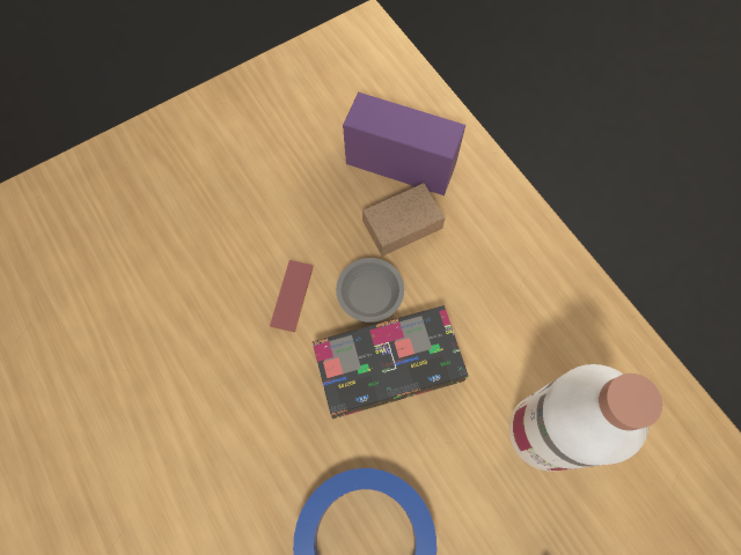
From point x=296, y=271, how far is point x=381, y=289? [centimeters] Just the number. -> 7.9
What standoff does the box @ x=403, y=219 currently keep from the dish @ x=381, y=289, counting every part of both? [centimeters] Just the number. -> 0.8
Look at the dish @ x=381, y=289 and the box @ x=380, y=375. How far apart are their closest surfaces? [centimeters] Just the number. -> 0.5
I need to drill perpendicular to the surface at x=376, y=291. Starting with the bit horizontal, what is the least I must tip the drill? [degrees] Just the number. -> 90
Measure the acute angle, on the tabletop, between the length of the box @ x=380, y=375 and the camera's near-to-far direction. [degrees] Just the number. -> 75
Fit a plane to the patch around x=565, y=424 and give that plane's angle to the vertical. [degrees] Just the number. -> 28
